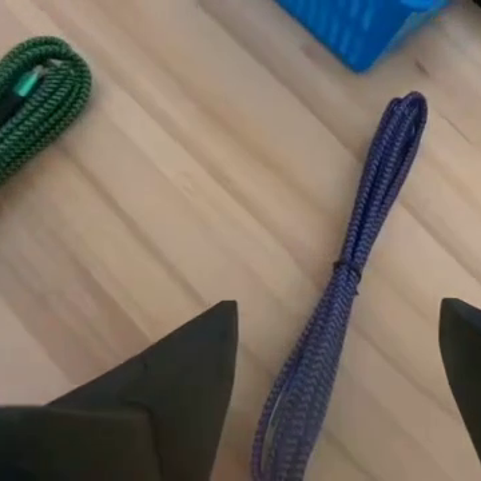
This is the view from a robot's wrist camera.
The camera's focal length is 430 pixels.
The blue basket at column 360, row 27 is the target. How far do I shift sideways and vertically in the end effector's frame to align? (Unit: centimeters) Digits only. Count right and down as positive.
[1.5, -7.8]
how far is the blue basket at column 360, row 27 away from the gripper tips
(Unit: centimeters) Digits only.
13.8
